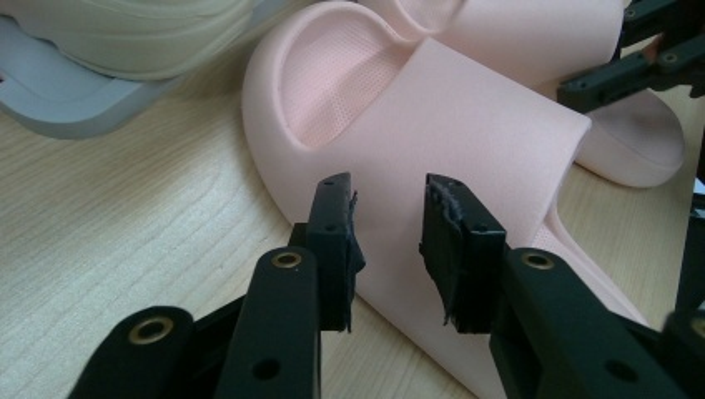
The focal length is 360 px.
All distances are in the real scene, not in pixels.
1. Distance of the spot at x=363, y=42 relative to the spot at x=660, y=263? A rough figure will do.
Roughly 10 inches in a straight line.
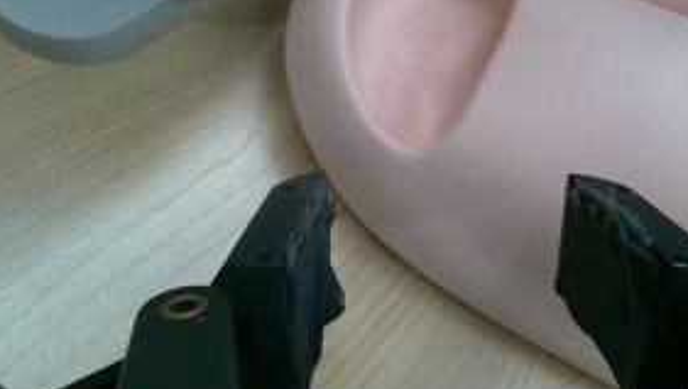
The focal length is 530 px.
2. Distance of the spot at x=253, y=74 relative to the spot at x=554, y=346? A rough figure will do.
Roughly 5 inches in a straight line.
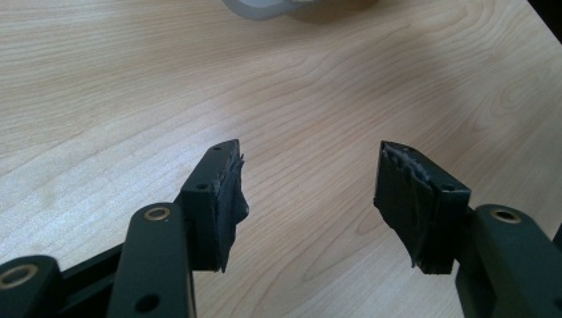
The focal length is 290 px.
3. Distance of the spot at x=308, y=286 relative to the spot at x=115, y=29? A rough figure will do.
Roughly 8 inches in a straight line.
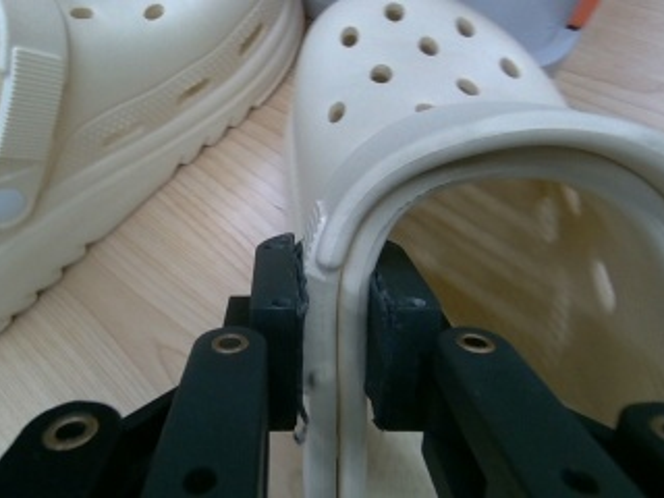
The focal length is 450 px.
4. Distance of the spot at x=160, y=424 relative to the spot at x=472, y=368? A rough figure will do.
Roughly 2 inches in a straight line.
